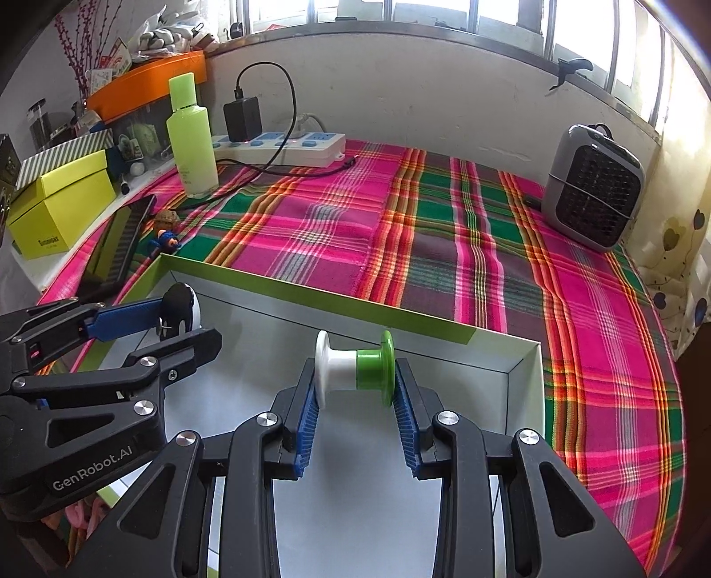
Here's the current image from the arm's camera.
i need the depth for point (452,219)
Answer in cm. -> Depth: 24.4 cm.
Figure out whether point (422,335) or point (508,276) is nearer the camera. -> Point (422,335) is nearer the lens.
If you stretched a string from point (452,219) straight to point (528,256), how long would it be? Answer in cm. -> Roughly 8.2 cm.
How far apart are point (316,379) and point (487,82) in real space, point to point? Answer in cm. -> It's about 49.5 cm.
